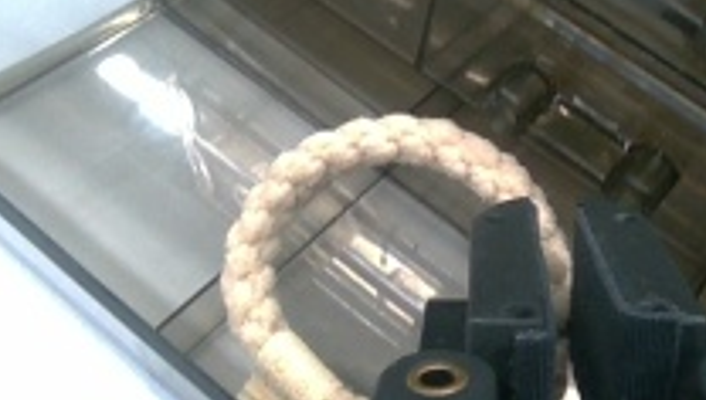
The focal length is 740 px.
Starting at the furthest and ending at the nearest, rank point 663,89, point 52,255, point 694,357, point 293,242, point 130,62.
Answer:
point 130,62 > point 293,242 > point 52,255 > point 663,89 > point 694,357

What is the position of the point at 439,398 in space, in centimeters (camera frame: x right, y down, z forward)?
(0.8, 1.7, 6.3)

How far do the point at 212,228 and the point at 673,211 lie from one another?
94 mm

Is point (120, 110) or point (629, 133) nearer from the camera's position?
point (629, 133)

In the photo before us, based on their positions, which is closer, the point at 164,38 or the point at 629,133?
the point at 629,133

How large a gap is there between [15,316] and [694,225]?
126mm

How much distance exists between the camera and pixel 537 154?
0.433 ft

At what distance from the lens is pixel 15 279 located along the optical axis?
154mm

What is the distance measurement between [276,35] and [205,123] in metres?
0.03

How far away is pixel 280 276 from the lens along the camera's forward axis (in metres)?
0.16

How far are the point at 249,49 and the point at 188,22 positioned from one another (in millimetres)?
17

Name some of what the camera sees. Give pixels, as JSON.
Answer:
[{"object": "ring", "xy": [310, 184]}]

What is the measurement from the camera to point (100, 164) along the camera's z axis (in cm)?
16.8

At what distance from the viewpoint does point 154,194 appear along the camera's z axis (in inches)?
6.53

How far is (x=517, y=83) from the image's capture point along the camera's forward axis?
0.406 ft

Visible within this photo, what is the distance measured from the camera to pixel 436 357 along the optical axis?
0.224 feet

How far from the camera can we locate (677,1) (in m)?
0.09

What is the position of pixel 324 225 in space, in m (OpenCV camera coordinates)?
(-0.005, 0.006, 0.164)
